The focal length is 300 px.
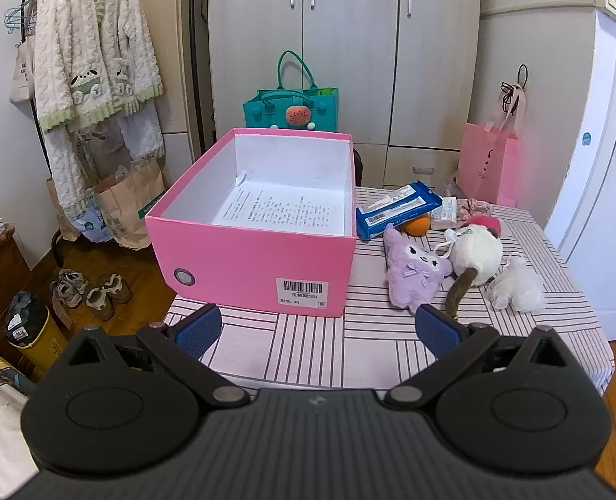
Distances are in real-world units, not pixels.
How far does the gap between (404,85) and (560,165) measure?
26.98 inches

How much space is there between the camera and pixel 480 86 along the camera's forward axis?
96.7 centimetres

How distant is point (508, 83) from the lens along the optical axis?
75.9 cm

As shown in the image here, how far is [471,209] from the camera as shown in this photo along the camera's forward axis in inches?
18.02

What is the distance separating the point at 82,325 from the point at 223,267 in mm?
1191

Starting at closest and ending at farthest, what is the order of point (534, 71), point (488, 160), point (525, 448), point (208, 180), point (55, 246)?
point (525, 448) → point (208, 180) → point (534, 71) → point (488, 160) → point (55, 246)

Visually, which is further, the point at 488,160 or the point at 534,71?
the point at 488,160

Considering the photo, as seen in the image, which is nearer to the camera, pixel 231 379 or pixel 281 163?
pixel 231 379

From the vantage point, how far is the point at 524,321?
308 millimetres

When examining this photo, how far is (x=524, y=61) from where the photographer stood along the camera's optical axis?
635 millimetres

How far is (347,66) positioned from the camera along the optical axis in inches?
38.26

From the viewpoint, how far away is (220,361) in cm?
27.8

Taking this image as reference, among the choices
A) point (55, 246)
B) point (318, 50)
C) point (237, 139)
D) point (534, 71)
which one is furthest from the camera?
point (55, 246)

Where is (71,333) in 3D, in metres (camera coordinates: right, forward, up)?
(-1.009, 0.960, -0.371)

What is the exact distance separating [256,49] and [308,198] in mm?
793

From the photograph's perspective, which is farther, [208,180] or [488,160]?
[488,160]

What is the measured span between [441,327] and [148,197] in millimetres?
1309

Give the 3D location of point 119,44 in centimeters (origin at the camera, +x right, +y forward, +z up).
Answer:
(-73.0, 78.5, 77.1)

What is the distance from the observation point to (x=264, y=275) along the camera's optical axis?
0.293 m

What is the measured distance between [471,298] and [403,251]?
11.4 centimetres

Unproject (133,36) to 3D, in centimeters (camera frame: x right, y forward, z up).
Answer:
(-68.4, 80.3, 81.2)

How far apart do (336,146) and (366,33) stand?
29.77 inches

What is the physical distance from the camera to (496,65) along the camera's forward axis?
2.672 ft
